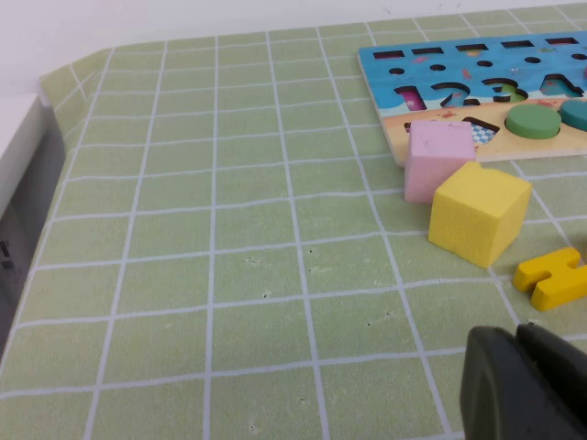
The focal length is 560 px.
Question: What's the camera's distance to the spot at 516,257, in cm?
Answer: 30.8

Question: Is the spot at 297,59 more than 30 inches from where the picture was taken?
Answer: No.

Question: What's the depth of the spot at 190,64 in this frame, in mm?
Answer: 530

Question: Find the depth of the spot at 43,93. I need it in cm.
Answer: 59.5

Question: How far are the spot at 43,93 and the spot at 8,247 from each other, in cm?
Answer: 17.4

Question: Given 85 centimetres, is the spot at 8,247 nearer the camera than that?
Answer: Yes.

